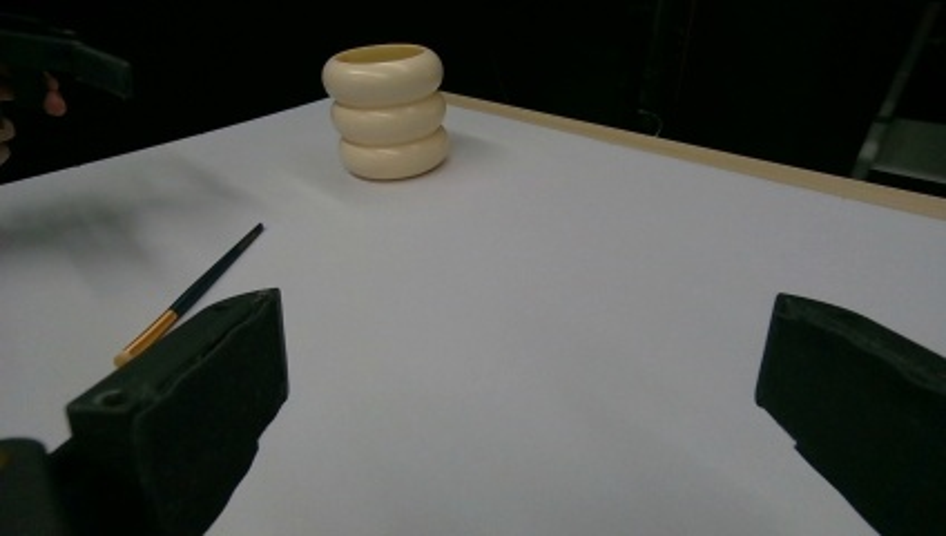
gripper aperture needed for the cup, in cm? 9.6 centimeters
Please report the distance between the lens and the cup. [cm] 38.5 centimeters
